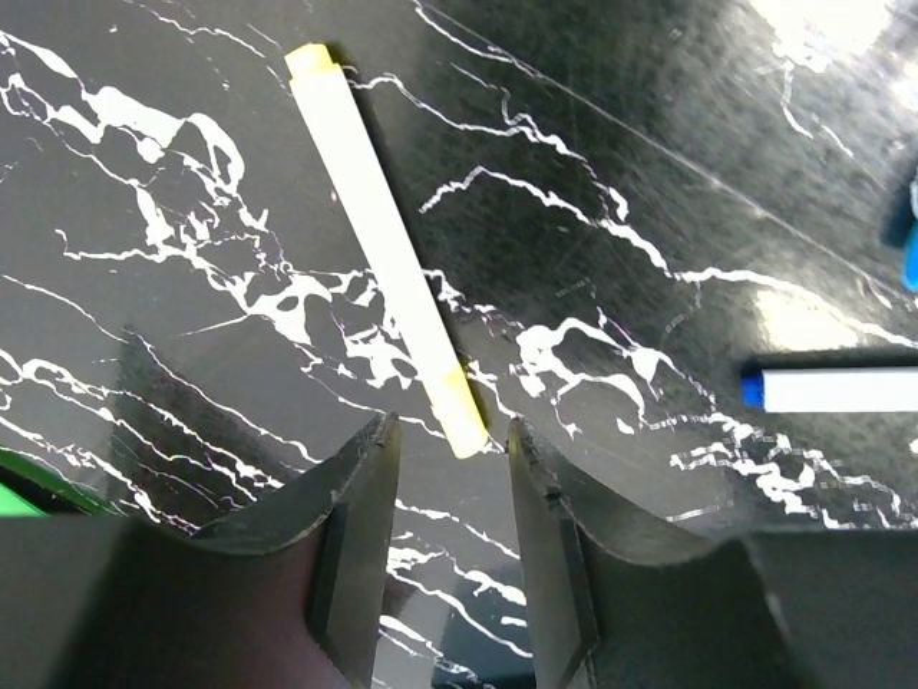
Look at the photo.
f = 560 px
Question: What's the grasp width for the white-and-yellow marker in cm?
Answer: 1.2 centimetres.

Question: How much length does the white-and-yellow marker have?
A. 21.4 centimetres
B. 63.7 centimetres
C. 12.4 centimetres
D. 36.9 centimetres
Answer: C

